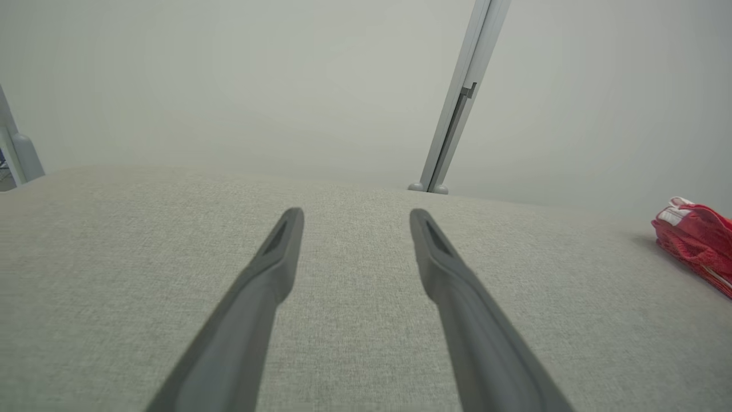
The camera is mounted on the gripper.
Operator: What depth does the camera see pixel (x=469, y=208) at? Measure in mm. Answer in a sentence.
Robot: In camera coordinates, pixel (x=469, y=208) has a depth of 407 mm.
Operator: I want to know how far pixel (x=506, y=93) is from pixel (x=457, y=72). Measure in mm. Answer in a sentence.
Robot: Going straight from pixel (x=506, y=93) to pixel (x=457, y=72) covers 131 mm.
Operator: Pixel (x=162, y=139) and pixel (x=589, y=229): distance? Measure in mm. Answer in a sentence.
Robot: The vector from pixel (x=162, y=139) to pixel (x=589, y=229) has a length of 872 mm.
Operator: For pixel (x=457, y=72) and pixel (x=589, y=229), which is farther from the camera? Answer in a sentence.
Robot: Measured from the camera, the farther of pixel (x=457, y=72) and pixel (x=589, y=229) is pixel (x=457, y=72).
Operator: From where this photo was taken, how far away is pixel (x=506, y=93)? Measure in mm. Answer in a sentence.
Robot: Judging by eye, pixel (x=506, y=93) is 634 mm from the camera.
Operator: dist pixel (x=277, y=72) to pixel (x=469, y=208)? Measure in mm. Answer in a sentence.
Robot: Going straight from pixel (x=277, y=72) to pixel (x=469, y=208) covers 475 mm.
